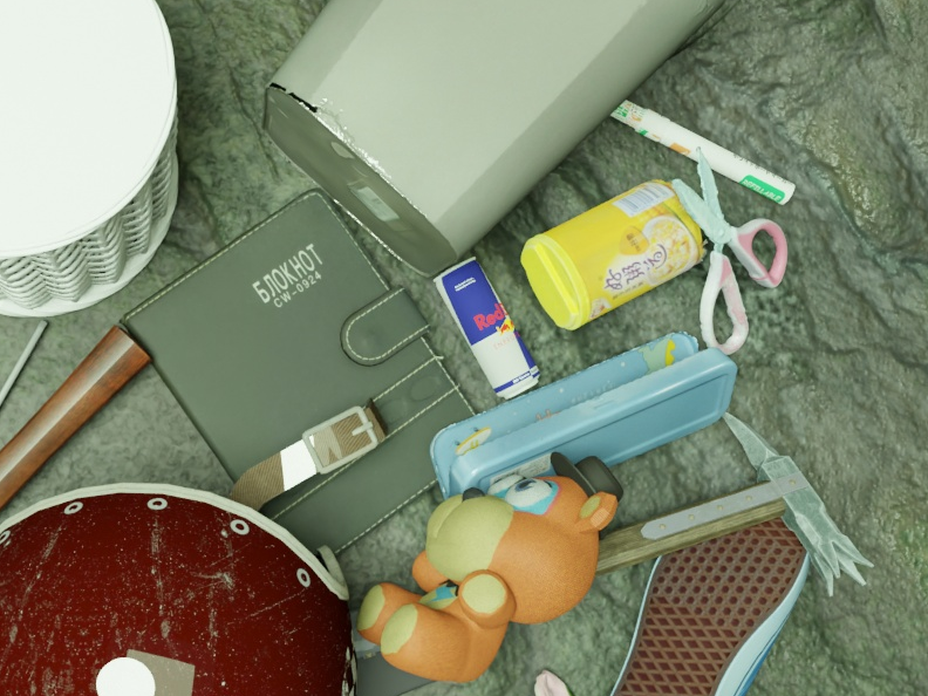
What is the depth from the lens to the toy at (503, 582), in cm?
62.9
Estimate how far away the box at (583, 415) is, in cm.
71.3
